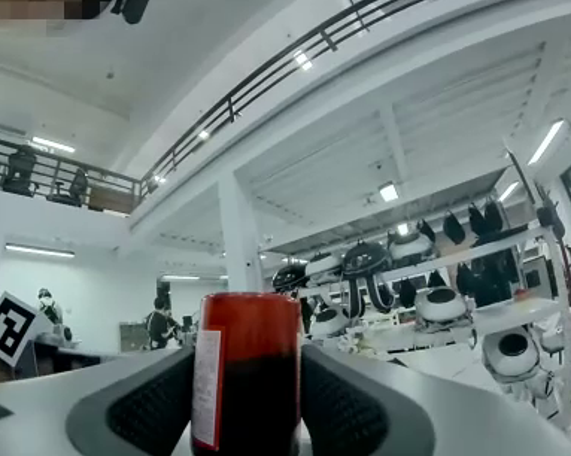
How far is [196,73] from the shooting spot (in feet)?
11.526

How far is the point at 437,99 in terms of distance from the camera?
191.3 cm

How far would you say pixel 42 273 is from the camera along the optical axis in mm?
2530

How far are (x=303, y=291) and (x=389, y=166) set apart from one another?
229.5 centimetres

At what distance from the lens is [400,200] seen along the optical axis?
135.8 centimetres

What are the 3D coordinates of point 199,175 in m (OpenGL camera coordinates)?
(-0.952, 0.605, -2.392)

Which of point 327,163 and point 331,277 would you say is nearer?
point 331,277

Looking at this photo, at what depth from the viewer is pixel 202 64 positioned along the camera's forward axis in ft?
11.227

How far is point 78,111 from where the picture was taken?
3598 millimetres

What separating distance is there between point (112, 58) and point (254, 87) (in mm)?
3203

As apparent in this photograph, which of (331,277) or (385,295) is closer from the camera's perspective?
(385,295)

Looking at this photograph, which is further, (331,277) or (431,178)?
(431,178)

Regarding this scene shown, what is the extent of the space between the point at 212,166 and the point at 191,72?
107.07 inches

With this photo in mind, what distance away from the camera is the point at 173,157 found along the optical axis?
10.593 ft

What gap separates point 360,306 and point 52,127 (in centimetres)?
701.8

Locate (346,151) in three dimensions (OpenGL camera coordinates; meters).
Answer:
(0.708, 0.877, -2.560)

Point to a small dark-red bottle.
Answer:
[245, 410]

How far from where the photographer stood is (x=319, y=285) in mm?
1520
